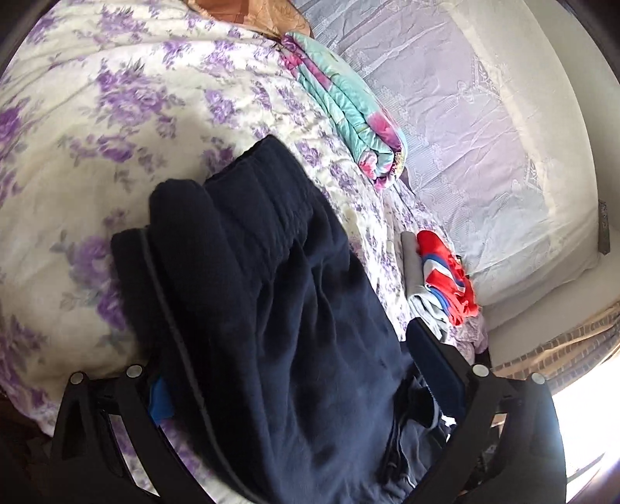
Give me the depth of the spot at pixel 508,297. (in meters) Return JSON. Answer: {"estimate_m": 0.870}
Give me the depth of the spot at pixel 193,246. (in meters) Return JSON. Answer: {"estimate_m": 0.073}
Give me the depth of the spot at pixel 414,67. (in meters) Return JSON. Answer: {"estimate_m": 0.587}
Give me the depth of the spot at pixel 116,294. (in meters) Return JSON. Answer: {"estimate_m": 0.067}
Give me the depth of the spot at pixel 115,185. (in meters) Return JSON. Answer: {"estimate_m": 0.077}
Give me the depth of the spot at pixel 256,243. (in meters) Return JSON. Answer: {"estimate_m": 0.096}
